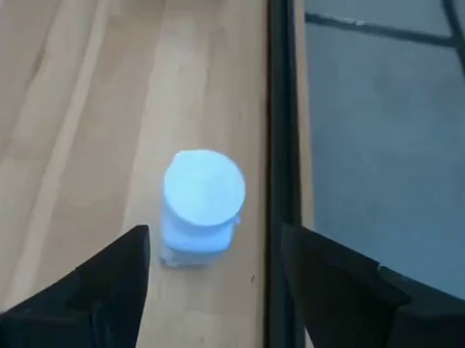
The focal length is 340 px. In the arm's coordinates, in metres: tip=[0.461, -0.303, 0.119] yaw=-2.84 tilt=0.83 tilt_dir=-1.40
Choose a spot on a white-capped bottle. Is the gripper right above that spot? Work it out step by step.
White-capped bottle: pixel (202, 209)
Going straight down, the gripper lands at: (181, 294)
Gap right in the picture ~ 0.000 m
Gap up in the picture ~ 0.026 m
Picture right, in the arm's axes = (cos(yaw), sin(yaw)) = (cos(-2.84), sin(-2.84)) = (-0.955, -0.297)
Picture up, in the arm's axes = (-sin(yaw), cos(yaw)) = (0.297, -0.955)
Move = gap right * picture right + gap up * picture up = 0.000 * (-0.955, -0.297) + 0.026 * (0.297, -0.955) = (0.008, -0.025) m
Target = tip + move = (0.461, -0.303) + (0.008, -0.025) = (0.469, -0.328) m
Length of the move = sqrt(0.008**2 + (-0.025)**2) = 0.026 m
Lined up (within 0.02 m)? 0.026 >= 0.02, so no
